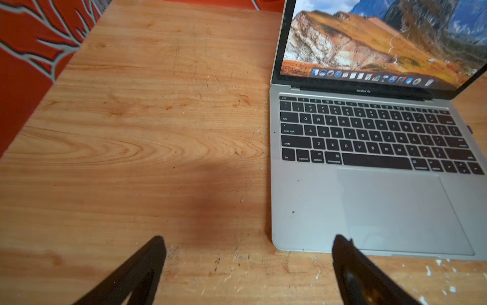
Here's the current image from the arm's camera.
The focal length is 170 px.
Prompt: In this image, is the laptop @ (379, 162) less than 30 centimeters from the tips of the fingers? Write 1 for yes and 0 for no.
Response: 1

